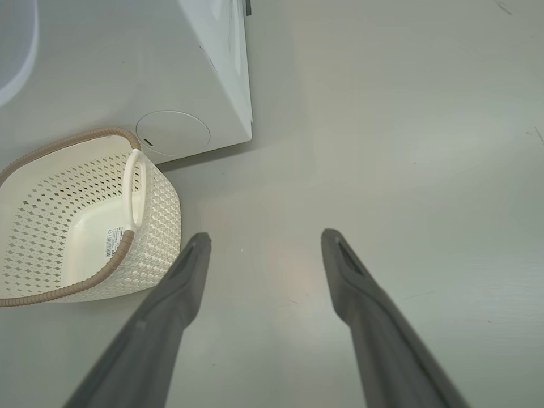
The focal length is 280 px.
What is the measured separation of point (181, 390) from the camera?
0.38 meters

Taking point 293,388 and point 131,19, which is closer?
point 131,19

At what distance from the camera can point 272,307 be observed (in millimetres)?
399

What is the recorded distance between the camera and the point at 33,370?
1.473 ft

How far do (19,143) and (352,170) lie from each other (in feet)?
1.73

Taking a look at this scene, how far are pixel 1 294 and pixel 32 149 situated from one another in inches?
9.09

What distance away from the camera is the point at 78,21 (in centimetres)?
28.7

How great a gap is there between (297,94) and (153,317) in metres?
0.55

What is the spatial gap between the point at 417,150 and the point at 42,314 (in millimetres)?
723

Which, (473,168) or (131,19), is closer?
(131,19)

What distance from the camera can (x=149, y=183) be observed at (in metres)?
0.39

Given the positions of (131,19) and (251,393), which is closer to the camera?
(131,19)

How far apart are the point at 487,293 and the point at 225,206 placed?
1.301 ft

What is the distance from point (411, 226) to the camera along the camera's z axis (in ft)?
1.32

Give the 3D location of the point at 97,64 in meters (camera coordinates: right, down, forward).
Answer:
(-0.205, -0.163, 0.332)

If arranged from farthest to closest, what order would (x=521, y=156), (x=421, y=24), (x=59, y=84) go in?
1. (x=421, y=24)
2. (x=521, y=156)
3. (x=59, y=84)

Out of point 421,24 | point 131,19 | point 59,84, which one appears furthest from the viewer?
point 421,24

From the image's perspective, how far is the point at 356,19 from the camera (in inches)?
23.75

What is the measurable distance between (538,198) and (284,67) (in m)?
0.48

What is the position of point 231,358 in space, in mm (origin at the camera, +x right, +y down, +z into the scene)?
(-58, 221, 382)

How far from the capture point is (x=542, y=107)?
16.87 inches

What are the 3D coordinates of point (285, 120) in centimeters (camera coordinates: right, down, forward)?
(2.5, -15.6, 53.7)

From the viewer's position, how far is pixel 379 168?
0.45 m
